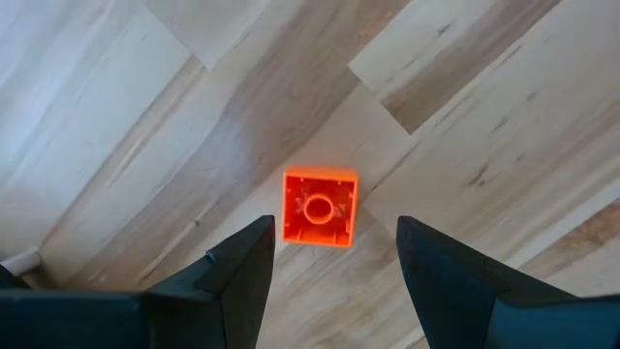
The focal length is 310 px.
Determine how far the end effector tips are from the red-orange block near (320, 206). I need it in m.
0.034

